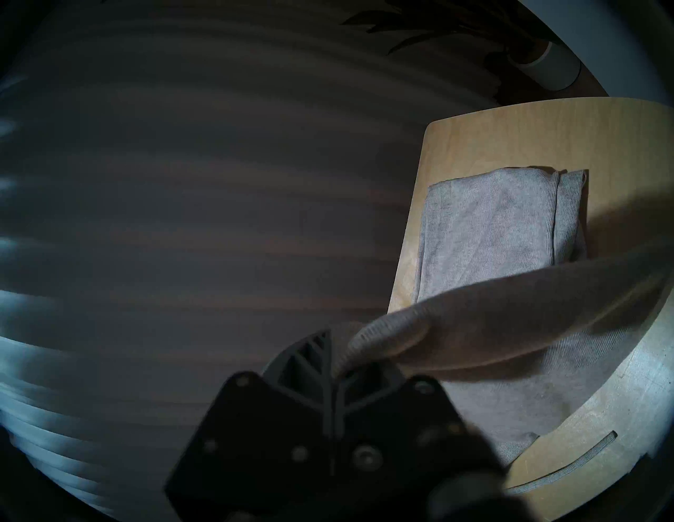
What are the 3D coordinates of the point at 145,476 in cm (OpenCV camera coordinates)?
(-102.5, 118.7, 106.7)

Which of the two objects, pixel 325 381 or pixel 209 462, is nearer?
pixel 209 462

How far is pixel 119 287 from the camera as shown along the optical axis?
0.801 meters

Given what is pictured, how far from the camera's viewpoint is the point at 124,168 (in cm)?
69.3

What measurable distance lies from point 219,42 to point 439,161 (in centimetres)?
77.5

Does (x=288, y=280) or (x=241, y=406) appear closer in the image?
(x=241, y=406)

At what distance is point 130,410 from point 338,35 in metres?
1.694

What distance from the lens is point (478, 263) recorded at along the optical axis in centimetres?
30.8

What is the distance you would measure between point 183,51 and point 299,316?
100.4 centimetres

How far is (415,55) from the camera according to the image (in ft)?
2.772

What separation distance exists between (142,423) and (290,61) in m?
1.578

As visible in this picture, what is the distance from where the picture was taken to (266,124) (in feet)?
2.579

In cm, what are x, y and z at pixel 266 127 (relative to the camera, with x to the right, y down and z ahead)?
(-21.5, -42.2, 78.8)

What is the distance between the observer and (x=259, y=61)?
2.365 feet

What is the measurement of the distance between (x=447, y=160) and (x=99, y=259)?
3.423 feet

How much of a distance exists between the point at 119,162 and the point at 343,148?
72.8 cm

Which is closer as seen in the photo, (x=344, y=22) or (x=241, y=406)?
(x=241, y=406)

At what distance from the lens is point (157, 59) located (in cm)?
62.5

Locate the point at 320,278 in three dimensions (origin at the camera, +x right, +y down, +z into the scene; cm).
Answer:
(-5.3, 7.5, 101.9)

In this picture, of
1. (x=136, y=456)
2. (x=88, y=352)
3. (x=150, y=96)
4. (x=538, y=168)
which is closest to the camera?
(x=538, y=168)

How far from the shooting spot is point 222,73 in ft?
2.296

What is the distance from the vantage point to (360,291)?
3.607 ft

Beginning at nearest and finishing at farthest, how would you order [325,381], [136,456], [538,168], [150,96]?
[325,381] < [538,168] < [150,96] < [136,456]
